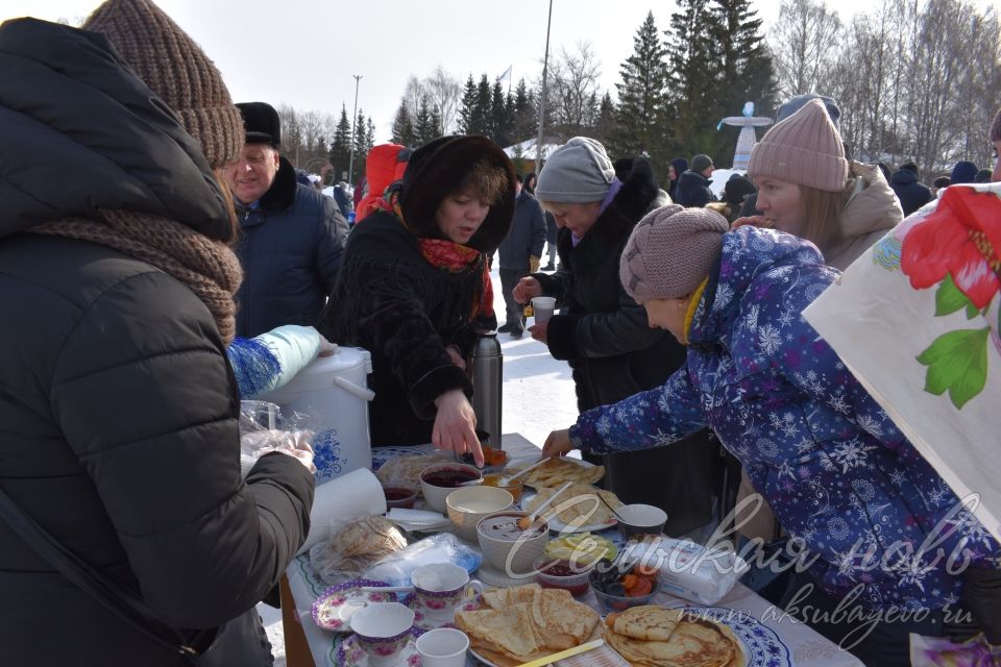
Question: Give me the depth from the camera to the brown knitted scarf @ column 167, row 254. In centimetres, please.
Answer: Depth: 116.5 cm.

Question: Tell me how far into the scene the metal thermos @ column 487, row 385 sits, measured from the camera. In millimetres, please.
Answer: Approximately 2240 mm.

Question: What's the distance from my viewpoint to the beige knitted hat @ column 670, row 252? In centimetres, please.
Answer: 172.8 cm.

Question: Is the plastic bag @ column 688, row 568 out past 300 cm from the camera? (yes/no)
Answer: No

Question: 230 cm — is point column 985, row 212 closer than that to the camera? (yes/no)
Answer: Yes

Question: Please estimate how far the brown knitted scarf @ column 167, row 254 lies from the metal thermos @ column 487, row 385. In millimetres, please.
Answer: roughly 1171 mm

